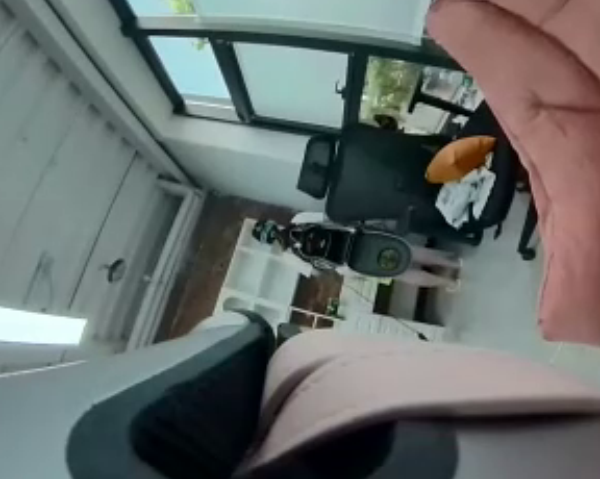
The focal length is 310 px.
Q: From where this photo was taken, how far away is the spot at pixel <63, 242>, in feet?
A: 7.0 ft
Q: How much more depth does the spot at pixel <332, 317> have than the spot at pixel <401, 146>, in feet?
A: 5.3 ft
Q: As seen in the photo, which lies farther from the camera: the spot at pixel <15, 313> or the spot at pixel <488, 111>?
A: The spot at pixel <15, 313>
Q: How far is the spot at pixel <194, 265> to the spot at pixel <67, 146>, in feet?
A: 6.1 ft
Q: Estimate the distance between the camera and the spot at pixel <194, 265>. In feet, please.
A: 11.3 ft
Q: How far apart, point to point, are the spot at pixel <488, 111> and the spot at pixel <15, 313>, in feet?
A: 8.7 ft
